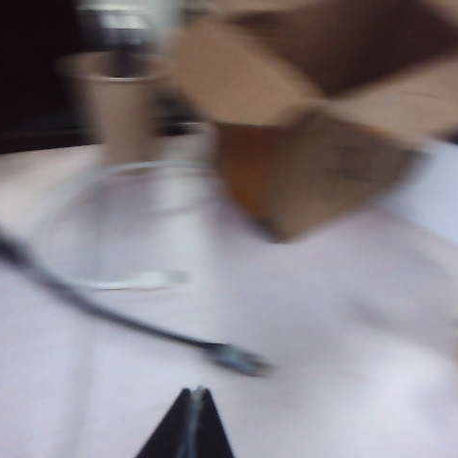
### Could you work out how far sideways the hand needs to shift to line up with the beige paper cup at <118, 106>?
Left by 0.092m

### What's the along-axis gap between the gripper tips and the beige paper cup at <118, 106>?
0.290m

